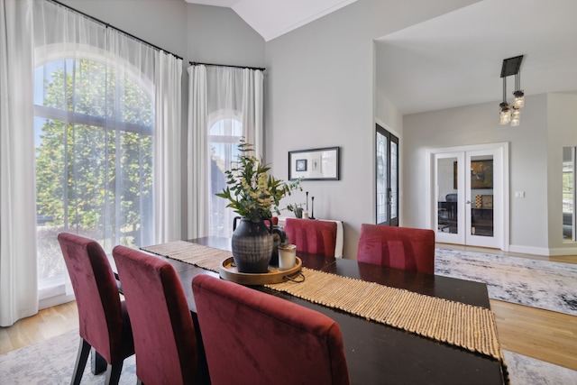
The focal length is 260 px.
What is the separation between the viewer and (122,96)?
2.98 m

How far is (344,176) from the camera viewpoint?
3.15 meters

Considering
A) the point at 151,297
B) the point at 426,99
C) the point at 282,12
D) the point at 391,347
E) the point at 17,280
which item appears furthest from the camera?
the point at 426,99

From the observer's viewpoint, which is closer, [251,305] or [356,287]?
[251,305]

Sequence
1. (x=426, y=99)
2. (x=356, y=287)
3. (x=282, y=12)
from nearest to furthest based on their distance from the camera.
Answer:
(x=356, y=287)
(x=282, y=12)
(x=426, y=99)

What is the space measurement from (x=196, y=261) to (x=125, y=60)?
8.86 feet

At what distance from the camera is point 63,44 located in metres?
2.53

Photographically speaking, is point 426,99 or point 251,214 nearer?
point 251,214

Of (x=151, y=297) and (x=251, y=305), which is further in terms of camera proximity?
(x=151, y=297)

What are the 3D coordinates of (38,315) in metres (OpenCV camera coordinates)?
(-2.31, 1.13, 2.41)

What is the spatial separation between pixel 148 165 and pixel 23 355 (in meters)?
2.04

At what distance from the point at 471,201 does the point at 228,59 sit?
519 cm

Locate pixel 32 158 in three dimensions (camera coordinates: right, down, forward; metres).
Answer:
(-2.29, -0.31, 2.34)

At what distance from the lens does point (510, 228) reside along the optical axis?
480cm

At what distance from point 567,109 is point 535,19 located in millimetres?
3209

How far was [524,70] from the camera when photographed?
12.2ft

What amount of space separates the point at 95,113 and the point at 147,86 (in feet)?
2.30

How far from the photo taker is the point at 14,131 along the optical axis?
7.38 feet

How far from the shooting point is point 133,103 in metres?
3.09

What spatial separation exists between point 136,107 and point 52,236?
1.62 metres

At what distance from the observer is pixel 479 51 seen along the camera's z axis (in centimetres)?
317

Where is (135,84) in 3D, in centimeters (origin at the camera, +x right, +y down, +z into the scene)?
(-182, -129, 311)

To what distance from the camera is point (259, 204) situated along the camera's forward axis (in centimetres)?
129
